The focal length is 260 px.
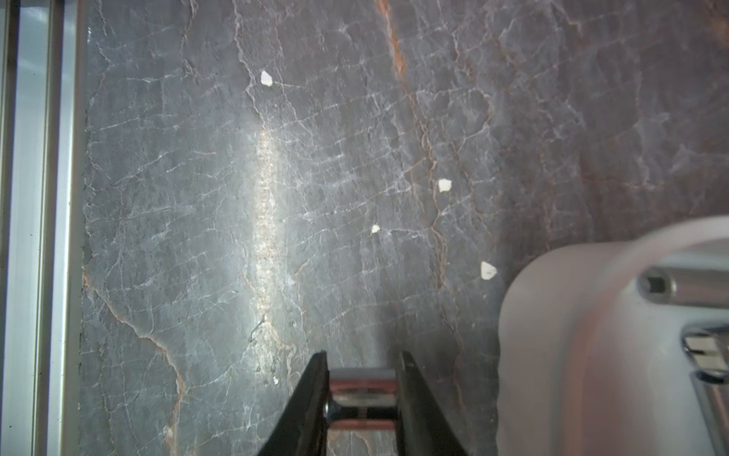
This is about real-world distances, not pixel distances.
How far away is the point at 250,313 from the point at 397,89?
0.468ft

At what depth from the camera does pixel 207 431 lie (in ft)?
0.470

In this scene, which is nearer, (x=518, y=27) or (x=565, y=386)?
(x=565, y=386)

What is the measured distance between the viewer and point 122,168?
152 mm

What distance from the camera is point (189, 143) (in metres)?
0.149

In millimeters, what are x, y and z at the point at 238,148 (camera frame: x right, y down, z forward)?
(-70, -40, 147)

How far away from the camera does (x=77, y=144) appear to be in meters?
0.154

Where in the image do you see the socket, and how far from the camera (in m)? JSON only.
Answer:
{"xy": [363, 398], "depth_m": 0.080}

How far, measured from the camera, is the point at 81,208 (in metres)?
0.152

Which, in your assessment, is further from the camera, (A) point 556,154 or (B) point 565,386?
(A) point 556,154

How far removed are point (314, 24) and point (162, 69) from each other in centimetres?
9.4

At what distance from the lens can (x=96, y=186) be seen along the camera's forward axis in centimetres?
15.2

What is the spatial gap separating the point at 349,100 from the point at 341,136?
0.063ft

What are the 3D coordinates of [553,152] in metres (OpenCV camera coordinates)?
(0.102, -0.035, 0.135)

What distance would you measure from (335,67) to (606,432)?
22.6cm

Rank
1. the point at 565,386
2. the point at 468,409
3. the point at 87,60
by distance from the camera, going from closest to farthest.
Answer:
the point at 565,386 → the point at 468,409 → the point at 87,60

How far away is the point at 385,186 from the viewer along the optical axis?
14.1 cm

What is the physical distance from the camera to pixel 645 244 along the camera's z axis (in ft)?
0.231
